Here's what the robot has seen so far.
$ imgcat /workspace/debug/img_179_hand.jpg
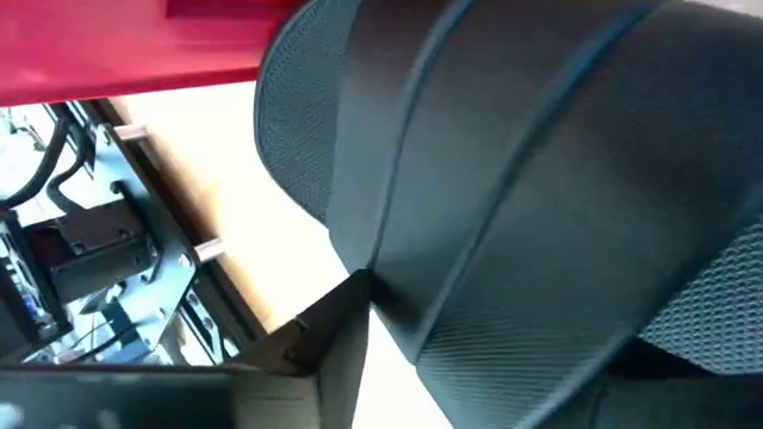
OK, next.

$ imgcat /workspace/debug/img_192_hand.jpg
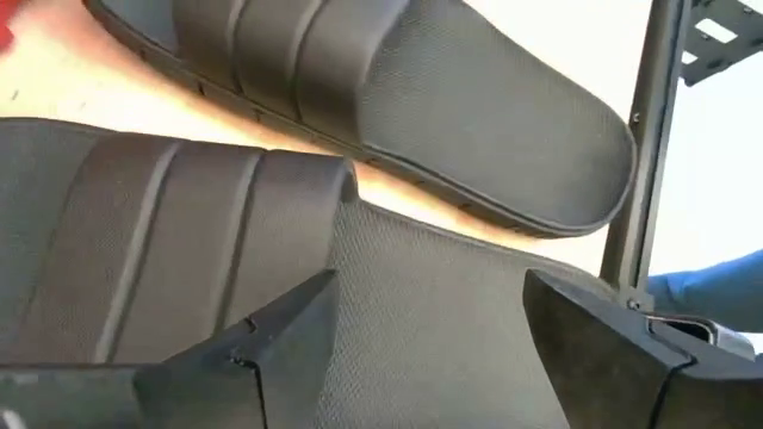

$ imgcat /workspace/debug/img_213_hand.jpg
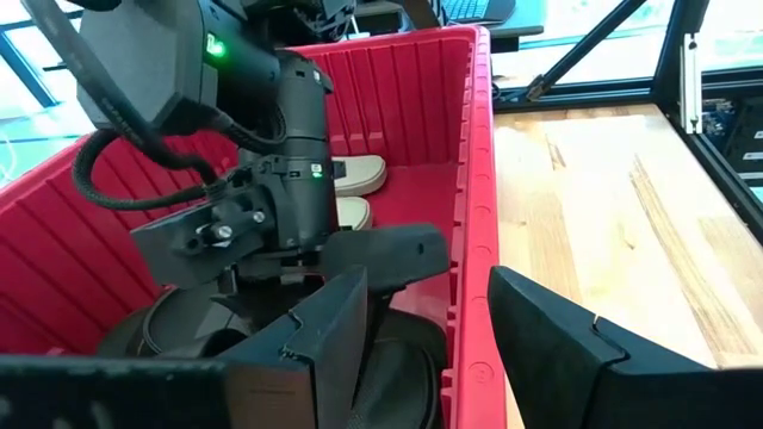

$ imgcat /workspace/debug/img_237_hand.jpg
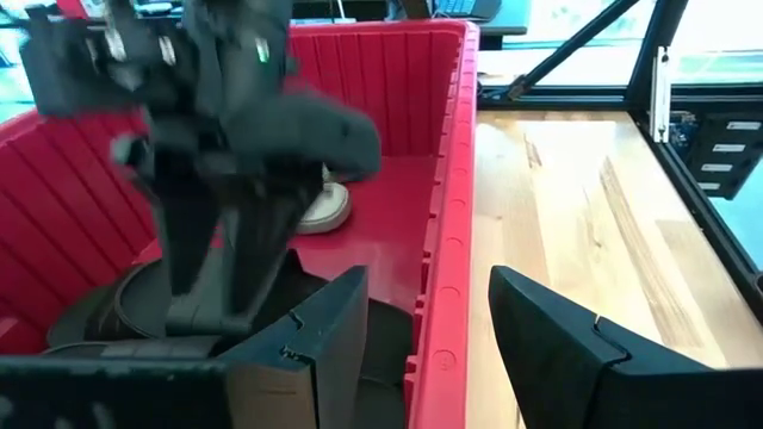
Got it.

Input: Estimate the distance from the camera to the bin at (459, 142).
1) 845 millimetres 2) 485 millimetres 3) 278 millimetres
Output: 3
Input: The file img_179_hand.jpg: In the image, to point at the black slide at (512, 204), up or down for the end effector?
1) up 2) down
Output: 1
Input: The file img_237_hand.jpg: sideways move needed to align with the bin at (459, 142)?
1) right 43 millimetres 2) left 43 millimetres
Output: 1
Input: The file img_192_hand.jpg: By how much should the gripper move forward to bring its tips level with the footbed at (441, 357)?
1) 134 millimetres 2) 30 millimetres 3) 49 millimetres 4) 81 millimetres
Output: 3
